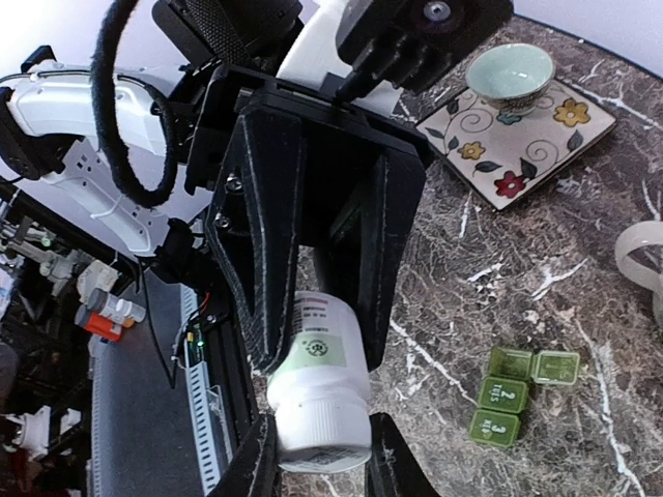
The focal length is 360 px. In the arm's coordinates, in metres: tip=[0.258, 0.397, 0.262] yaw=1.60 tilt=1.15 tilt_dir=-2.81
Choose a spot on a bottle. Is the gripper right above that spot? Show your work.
Bottle: pixel (318, 392)
Spot straight below the gripper: (323, 429)
Gap right in the picture ≈ 0.009 m
Gap up in the picture ≈ 0.008 m
Picture right, in the arm's axes = (cos(yaw), sin(yaw)) = (cos(1.60), sin(1.60)) = (-0.029, 1.000)
Picture up, in the arm's axes = (-sin(yaw), cos(yaw)) = (-1.000, -0.029)
Move = gap right × picture right + gap up × picture up = 0.009 × (-0.029, 1.000) + 0.008 × (-1.000, -0.029) = (-0.008, 0.009) m
Goal = tip + move = (0.258, 0.397) + (-0.008, 0.009) = (0.250, 0.406) m
Length of the move = √((-0.008)² + 0.009²) = 0.012 m
Lined up (within 0.02 m)? 0.012 < 0.02, so yes
